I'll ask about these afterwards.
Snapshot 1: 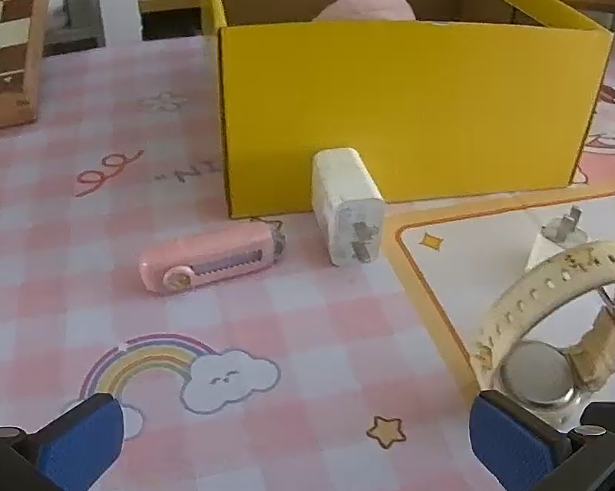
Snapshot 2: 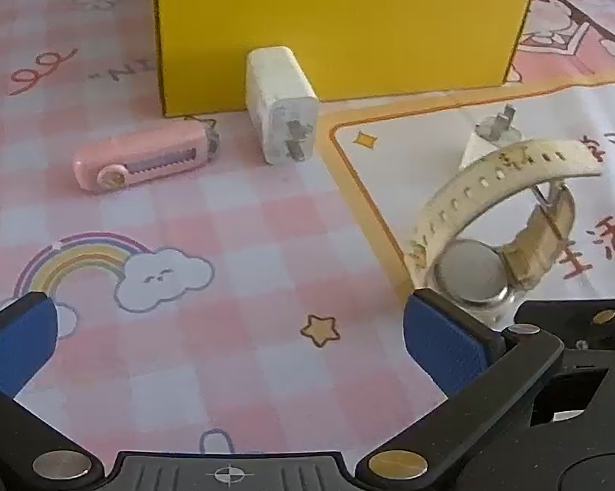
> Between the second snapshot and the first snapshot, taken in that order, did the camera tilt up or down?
Up
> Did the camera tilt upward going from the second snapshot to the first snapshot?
Yes
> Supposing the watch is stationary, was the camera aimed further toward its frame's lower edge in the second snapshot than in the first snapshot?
Yes
